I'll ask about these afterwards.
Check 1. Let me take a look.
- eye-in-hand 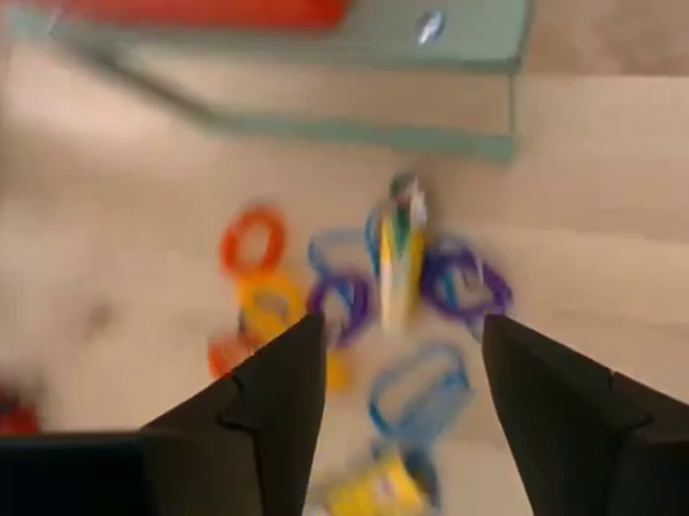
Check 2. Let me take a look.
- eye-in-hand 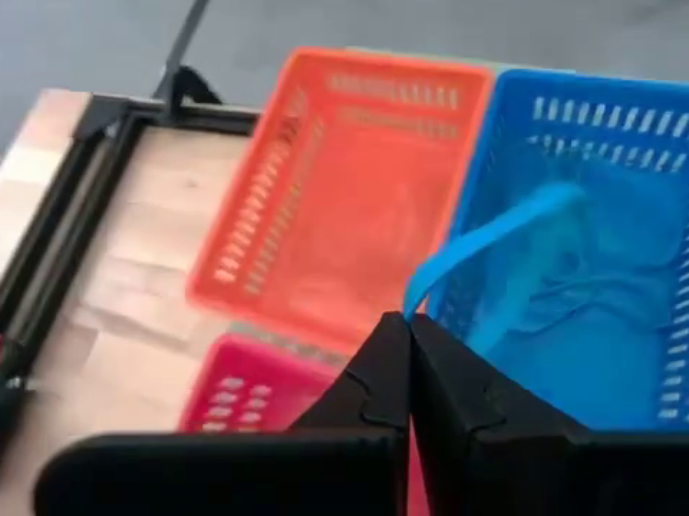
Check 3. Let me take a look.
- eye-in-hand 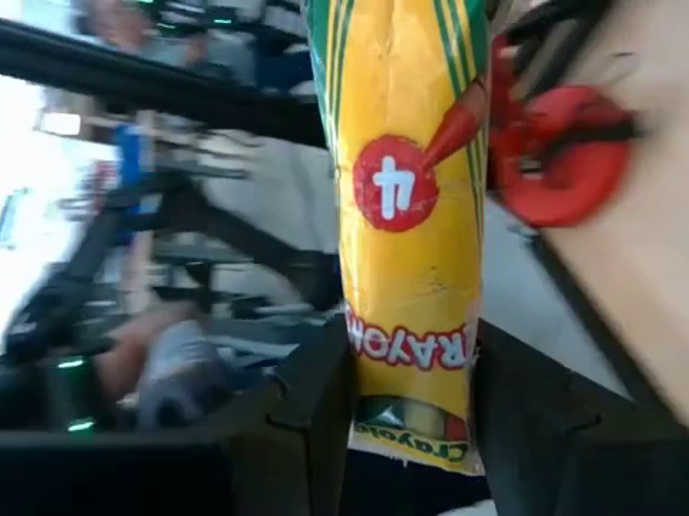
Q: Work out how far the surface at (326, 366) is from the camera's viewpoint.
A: 7.7 cm
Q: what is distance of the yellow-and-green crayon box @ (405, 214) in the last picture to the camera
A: 8.1 cm
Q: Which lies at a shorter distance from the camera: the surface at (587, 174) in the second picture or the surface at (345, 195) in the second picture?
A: the surface at (587, 174) in the second picture
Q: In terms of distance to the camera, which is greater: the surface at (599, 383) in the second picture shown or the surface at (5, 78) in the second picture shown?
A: the surface at (5, 78) in the second picture shown
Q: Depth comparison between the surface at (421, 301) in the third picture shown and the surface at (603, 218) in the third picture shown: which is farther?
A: the surface at (603, 218) in the third picture shown
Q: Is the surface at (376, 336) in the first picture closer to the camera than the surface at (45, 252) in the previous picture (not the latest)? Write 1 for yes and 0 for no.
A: 1
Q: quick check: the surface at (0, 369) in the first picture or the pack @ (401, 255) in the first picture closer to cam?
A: the pack @ (401, 255) in the first picture
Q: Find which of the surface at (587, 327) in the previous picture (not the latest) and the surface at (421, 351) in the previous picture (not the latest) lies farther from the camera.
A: the surface at (587, 327) in the previous picture (not the latest)
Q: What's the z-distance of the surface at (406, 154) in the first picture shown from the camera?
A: 30.6 cm
